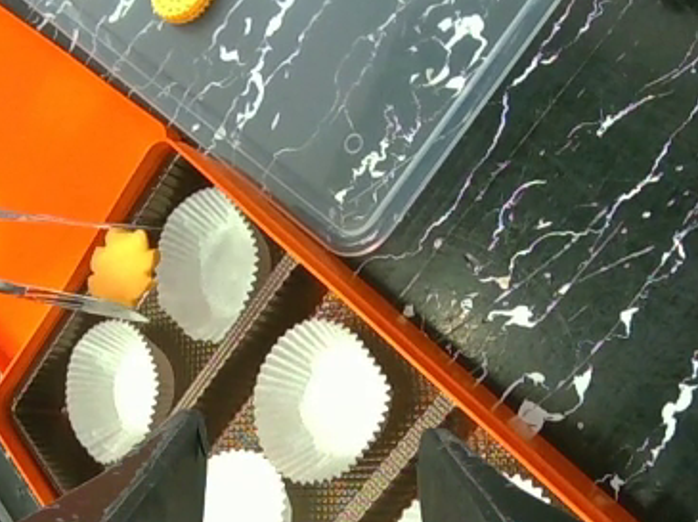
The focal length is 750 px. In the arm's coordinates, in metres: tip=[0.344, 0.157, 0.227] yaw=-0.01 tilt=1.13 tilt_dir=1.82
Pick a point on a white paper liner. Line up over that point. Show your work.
White paper liner: pixel (213, 262)
Where the gripper would land: (538, 466)
Gap right in the image ≈ -0.157 m
Gap up in the image ≈ 0.111 m
Image right, in the arm's axes = (cos(yaw), sin(yaw)) = (cos(-0.01), sin(-0.01)) = (1.000, -0.010)
Image up, in the arm's axes = (-sin(yaw), cos(yaw)) = (0.010, 1.000)
Move = gap right × image right + gap up × image up = -0.157 × (1.000, -0.010) + 0.111 × (0.010, 1.000) = (-0.156, 0.113) m
New position = tip + move = (0.344, 0.157) + (-0.156, 0.113) = (0.188, 0.270) m
Length of the move = √((-0.156)² + 0.113²) = 0.193 m
Lined up to begin with (within 0.02 m)? 0.193 ≥ 0.02, so no
